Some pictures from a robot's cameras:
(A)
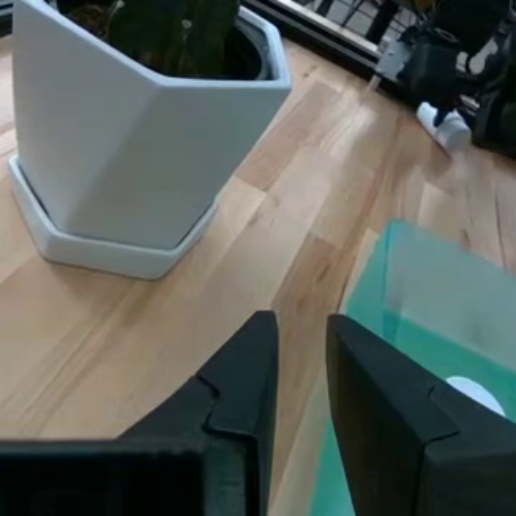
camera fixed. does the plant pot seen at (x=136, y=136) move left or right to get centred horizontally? right
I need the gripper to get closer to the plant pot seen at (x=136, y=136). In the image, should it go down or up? up
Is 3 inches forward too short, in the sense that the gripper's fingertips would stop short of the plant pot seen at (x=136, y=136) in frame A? Yes.
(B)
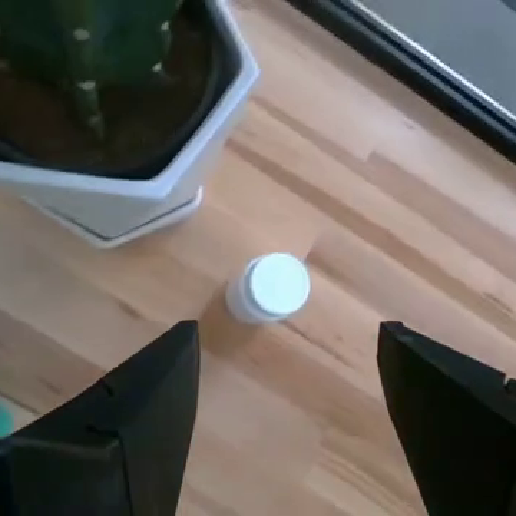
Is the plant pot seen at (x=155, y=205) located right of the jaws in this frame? No.
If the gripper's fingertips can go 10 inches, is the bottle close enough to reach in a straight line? Yes.
